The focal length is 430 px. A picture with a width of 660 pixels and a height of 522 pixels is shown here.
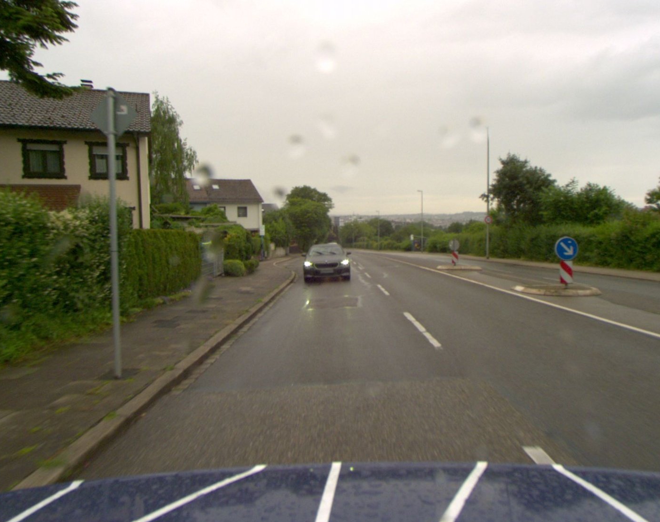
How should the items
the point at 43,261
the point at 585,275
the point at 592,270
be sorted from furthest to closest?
1. the point at 592,270
2. the point at 585,275
3. the point at 43,261

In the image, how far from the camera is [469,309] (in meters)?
9.88

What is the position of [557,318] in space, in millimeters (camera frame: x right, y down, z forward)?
(4512, 1135, 8504)

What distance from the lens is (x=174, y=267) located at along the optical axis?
11.5 meters

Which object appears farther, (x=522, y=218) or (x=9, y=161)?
(x=522, y=218)

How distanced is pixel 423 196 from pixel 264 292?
6090cm

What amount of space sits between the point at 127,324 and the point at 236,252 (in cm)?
1083

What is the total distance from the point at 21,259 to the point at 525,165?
33322 millimetres

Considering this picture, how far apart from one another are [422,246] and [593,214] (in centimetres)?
4625

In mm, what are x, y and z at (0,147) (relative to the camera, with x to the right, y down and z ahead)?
(-12769, -4409, 16793)

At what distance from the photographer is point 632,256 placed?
19.3 metres

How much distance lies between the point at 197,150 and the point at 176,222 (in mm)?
18698

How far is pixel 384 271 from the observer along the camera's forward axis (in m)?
22.4

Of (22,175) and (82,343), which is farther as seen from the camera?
(22,175)

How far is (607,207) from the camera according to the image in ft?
83.8

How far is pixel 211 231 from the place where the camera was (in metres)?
21.0

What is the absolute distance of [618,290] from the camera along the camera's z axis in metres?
13.3

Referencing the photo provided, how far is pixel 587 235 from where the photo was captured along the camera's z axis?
2272 cm

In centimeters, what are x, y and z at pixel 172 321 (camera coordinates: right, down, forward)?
(-323, 123, 895)

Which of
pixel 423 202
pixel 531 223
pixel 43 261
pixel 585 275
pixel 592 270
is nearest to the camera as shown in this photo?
pixel 43 261

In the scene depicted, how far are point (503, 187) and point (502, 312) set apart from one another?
24419 mm

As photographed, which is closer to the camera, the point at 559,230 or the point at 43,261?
the point at 43,261

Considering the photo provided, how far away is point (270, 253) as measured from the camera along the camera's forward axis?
44.6m
